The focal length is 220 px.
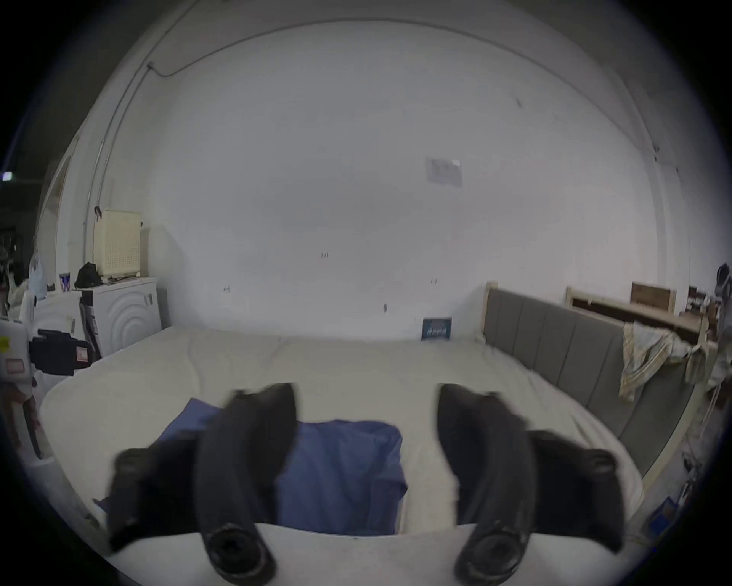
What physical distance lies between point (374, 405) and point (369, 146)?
1.27 m

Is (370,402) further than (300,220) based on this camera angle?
No

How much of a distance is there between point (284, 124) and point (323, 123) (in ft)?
0.84

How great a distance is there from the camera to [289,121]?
40.42 inches

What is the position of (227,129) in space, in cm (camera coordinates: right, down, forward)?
(-96.5, -114.5, 101.4)

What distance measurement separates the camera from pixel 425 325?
1.22m

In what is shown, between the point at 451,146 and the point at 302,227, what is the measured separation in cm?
102.5

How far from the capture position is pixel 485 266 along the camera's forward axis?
3.848 feet

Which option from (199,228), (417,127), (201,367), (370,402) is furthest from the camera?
(199,228)

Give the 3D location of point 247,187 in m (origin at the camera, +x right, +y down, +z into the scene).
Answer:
(-0.723, -0.645, 1.093)

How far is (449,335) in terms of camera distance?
4.024ft

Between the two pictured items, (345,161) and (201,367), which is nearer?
(201,367)

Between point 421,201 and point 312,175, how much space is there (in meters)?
0.63

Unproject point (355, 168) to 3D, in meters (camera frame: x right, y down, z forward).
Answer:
(-0.058, -0.699, 1.089)

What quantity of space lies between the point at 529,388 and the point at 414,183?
3.702 ft

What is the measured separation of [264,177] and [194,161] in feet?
2.24

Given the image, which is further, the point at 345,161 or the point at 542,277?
the point at 542,277

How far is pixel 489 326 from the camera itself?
104.6cm

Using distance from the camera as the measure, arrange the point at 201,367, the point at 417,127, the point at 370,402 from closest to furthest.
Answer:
the point at 370,402 → the point at 201,367 → the point at 417,127

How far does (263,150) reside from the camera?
1058 millimetres

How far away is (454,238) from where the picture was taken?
1150mm

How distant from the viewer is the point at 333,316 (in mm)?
1203

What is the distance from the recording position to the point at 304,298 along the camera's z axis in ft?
3.90
